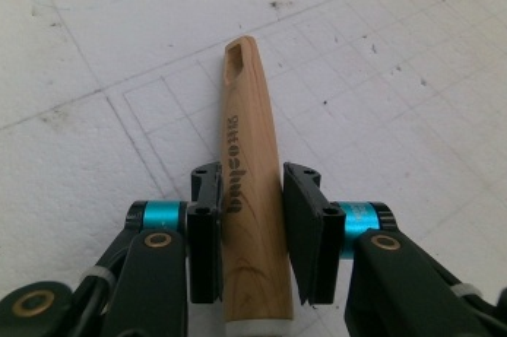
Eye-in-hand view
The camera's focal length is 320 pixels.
Teleop here, how wide is the wooden handle so I can set the jaws? I need it in m. Tell me briefly.
The physical width of the wooden handle comes out to 0.017 m.
What is the distance between the camera and the wooden handle? I need it in m. Tell me briefly.
Along the camera's viewing axis, the wooden handle is 0.082 m out.
